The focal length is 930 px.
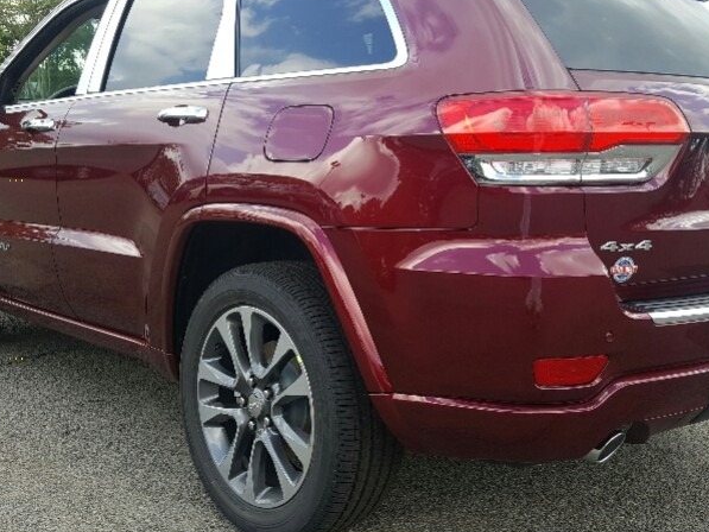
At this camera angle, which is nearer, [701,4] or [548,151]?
[548,151]

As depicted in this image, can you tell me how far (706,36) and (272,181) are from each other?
1340 millimetres

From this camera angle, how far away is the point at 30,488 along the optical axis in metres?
3.16

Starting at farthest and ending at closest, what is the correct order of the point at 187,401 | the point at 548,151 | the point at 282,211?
the point at 187,401
the point at 282,211
the point at 548,151

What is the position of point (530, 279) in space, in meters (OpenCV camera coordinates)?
(0.40, 0.03, 2.11)

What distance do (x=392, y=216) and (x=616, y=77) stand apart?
0.66 meters

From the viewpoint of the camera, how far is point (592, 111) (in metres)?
2.14

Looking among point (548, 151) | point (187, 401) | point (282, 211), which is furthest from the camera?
point (187, 401)

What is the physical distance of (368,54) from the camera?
250 cm

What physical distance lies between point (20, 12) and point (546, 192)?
38.9m

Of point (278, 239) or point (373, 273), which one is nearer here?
point (373, 273)

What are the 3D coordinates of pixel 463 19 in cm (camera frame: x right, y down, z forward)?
(28, -62, 233)

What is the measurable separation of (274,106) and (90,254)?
116cm

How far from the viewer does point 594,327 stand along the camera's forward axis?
2.16 metres

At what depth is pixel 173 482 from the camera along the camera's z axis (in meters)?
3.21

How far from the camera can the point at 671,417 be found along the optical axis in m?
2.33

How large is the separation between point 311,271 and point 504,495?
3.56ft

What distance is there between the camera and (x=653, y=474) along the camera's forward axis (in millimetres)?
3294

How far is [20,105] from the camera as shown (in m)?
4.03

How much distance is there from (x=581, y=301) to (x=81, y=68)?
2414 millimetres

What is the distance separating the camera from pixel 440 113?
223 cm

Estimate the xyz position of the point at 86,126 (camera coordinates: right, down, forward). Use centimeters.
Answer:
(-98, -51, 342)

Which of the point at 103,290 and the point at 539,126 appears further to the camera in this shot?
the point at 103,290
